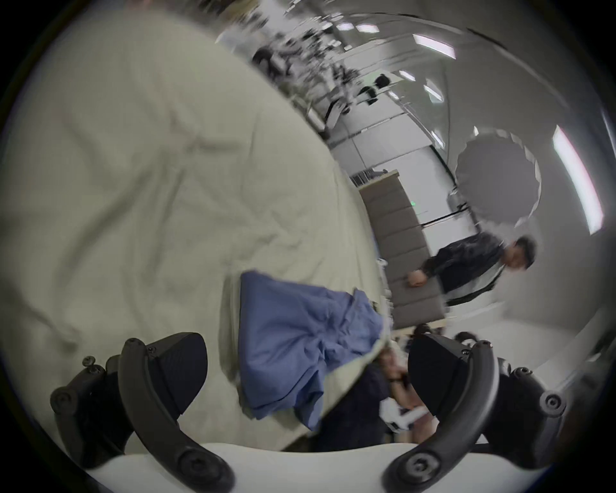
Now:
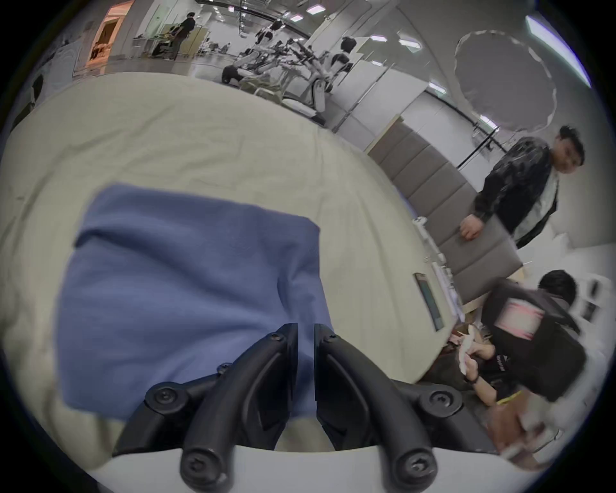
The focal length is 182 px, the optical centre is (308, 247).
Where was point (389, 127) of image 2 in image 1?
[384, 177]
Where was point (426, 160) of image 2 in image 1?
[403, 217]
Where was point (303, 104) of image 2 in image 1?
[318, 115]
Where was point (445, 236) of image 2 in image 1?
[395, 278]
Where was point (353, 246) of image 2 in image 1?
[352, 280]
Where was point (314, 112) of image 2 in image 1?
[324, 125]
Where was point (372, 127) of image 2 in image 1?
[366, 158]
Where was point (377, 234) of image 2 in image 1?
[359, 272]
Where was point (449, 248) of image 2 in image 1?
[396, 288]
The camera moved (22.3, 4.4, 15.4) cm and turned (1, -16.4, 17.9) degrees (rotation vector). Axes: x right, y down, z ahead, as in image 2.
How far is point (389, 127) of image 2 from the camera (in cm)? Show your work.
In image 1: (384, 177)
Lens distortion: too large to triangulate
Depth by eye ~ 98.6 cm
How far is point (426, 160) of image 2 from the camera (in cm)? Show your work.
In image 1: (403, 217)
Lens distortion: too large to triangulate
Depth by eye ~ 79.7 cm
